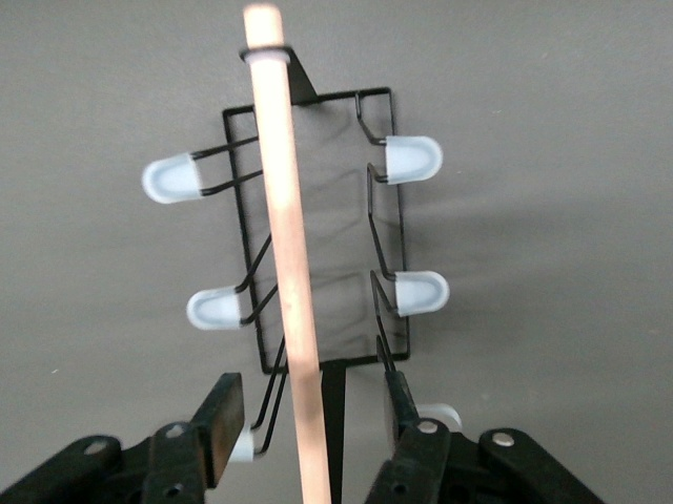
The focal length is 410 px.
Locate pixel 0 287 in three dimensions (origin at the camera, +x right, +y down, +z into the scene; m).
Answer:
(-0.303, 0.027, 0.361)

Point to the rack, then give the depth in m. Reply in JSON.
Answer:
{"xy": [381, 225], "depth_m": 0.343}

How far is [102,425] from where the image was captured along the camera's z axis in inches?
15.40

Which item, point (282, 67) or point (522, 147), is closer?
point (282, 67)

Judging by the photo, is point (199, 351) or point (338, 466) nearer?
point (338, 466)

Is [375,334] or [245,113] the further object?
[375,334]

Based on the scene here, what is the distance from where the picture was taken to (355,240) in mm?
347

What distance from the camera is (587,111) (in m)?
0.321

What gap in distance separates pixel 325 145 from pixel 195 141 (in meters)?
0.106

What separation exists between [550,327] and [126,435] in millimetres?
412

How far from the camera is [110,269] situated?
1.168 ft

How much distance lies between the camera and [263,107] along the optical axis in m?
0.144

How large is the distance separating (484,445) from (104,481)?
97mm

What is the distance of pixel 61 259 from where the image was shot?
1.163ft

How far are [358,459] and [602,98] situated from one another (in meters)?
0.382

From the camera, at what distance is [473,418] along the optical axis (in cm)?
38.4

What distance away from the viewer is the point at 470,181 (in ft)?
1.096

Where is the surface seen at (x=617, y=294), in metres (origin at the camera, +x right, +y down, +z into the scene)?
(0.244, 0.033, 0.355)

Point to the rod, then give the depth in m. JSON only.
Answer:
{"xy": [287, 209], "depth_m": 0.148}
